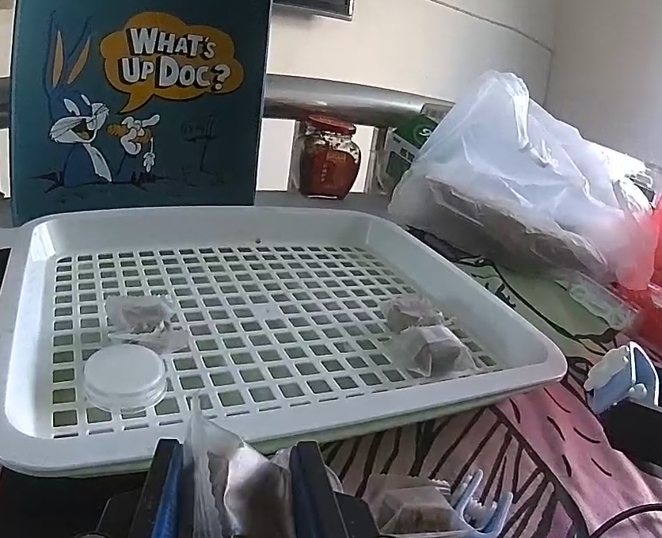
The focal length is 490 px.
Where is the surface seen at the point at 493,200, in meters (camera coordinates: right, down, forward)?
(0.180, -0.077, 0.512)

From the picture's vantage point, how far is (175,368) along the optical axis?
0.760ft

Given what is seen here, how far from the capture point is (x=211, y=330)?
272mm

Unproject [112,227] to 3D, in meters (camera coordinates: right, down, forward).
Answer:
(-0.165, -0.035, 0.345)

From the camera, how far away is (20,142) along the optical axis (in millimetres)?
372

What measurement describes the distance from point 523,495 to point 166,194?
1.358 feet

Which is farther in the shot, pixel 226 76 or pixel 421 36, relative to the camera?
pixel 421 36

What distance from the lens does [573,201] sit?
0.497 meters

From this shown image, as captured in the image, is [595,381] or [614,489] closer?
[595,381]

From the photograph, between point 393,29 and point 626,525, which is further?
point 393,29

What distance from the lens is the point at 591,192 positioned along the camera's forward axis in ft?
1.616

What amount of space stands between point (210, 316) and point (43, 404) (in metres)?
0.118

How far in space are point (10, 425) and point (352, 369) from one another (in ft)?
0.576

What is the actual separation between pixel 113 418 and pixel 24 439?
0.054 metres

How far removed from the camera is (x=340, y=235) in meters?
0.438

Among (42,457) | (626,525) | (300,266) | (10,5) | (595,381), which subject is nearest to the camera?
(42,457)

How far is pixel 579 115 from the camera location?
225.6 centimetres

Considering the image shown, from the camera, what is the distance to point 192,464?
10.7cm

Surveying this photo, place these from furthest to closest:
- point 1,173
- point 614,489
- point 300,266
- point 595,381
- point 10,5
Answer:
point 10,5 → point 1,173 → point 300,266 → point 614,489 → point 595,381

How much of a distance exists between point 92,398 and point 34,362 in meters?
0.046

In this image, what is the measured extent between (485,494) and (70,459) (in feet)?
0.605

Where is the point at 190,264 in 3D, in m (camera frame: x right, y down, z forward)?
(-0.102, -0.004, 0.345)

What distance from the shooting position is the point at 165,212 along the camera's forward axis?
1.204 ft
